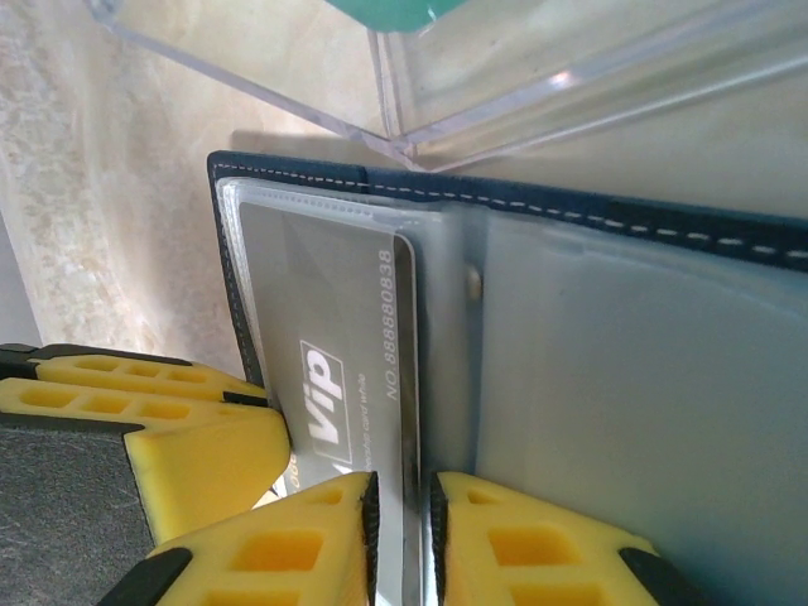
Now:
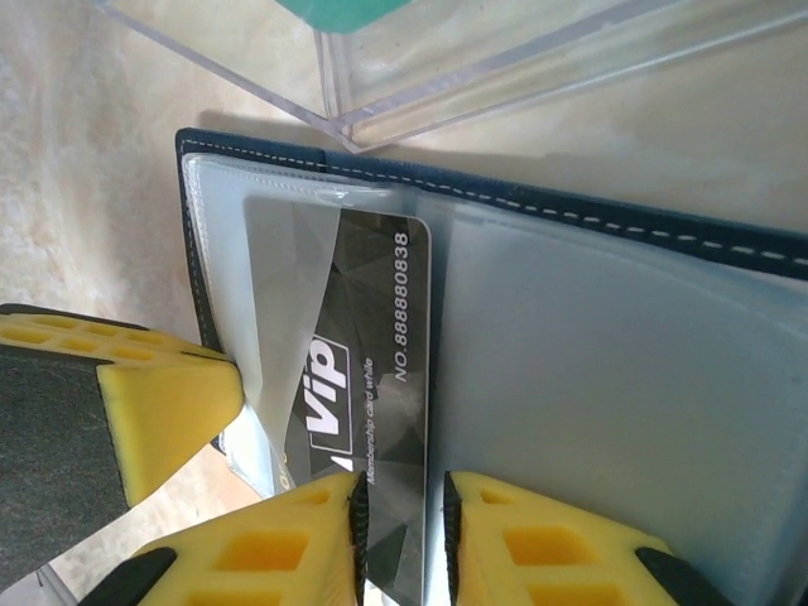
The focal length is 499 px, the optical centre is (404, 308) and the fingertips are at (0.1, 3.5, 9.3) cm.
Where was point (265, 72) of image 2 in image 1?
[311, 88]
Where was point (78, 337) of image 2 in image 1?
[108, 392]
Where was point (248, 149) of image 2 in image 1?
[281, 170]
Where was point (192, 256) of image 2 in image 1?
[231, 288]
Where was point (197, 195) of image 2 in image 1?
[233, 222]
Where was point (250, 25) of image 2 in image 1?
[292, 32]
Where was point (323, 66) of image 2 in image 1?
[382, 76]
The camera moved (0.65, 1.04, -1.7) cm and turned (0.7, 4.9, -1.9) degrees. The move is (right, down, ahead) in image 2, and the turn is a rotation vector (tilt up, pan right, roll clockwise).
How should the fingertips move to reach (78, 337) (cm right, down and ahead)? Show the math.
Match in image 1: (108, 392)
Lens distortion: small
Without the rotation = (108, 392) rotated by (-0.7, -4.9, 1.9) degrees = (43, 392)
Parallax in y = 392 − 337 = 55 px
Pixels from centre = 392 − 308 = 84 px
Depth = (focal length × move down − pixels from centre × move ahead) / parallax = (499 × 1.04 − 84 × (-1.7)) / 55 = (518.96 − (-142.8)) / 55 = 661.76 / 55 = 12.0 cm
Right of the camera = (x − centre x) × depth / focal length = (78 − 404) × 12.0 / 499 = -7.8 cm
Down from the camera = (y − centre y) × depth / focal length = (337 − 308) × 12.0 / 499 = 0.7 cm
From the fingertips = (right, down, depth) − fingertips = (-7.8, 0.7, 12.0) − (0.1, 3.5, 9.3) = (-7.9, -2.8, 2.7) cm
Would the fingertips close on that exact spot? no
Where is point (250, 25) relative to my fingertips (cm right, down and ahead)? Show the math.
Match in image 1: (292, 32)
Lens distortion: small
Without the rotation = (292, 32) rotated by (-0.7, -4.9, 1.9) degrees = (256, 30)
Parallax in x = 256 − 250 = 6 px, too small to triangulate
Estimated depth ≈ 11.6 cm
Right of the camera = (x − centre x) × depth / focal length = (250 − 404) × 11.6 / 499 = -3.6 cm
Down from the camera = (y − centre y) × depth / focal length = (25 − 308) × 11.6 / 499 = -6.6 cm
From the fingertips = (right, down, depth) − fingertips = (-3.6, -6.6, 11.6) − (0.1, 3.5, 9.3) = (-3.7, -10.1, 2.3) cm
Would the fingertips close on that exact spot? no
